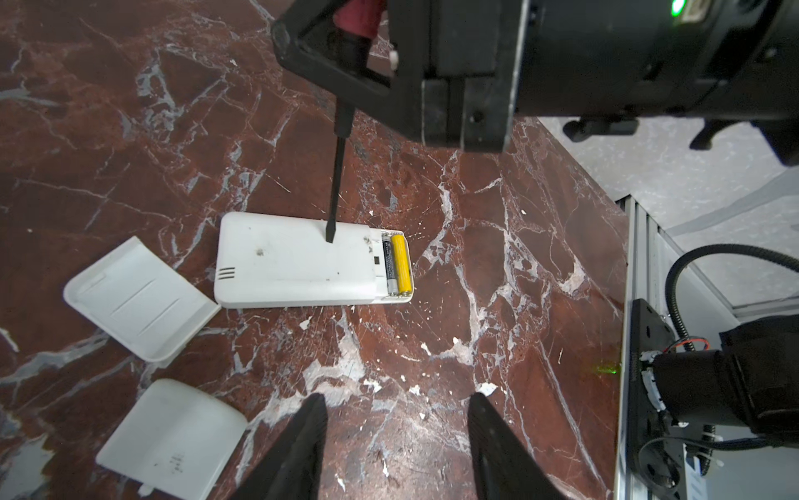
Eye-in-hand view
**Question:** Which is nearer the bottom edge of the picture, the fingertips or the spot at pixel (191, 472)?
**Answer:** the spot at pixel (191, 472)

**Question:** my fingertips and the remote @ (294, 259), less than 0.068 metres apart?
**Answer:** nope

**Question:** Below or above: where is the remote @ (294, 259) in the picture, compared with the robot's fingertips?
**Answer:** above

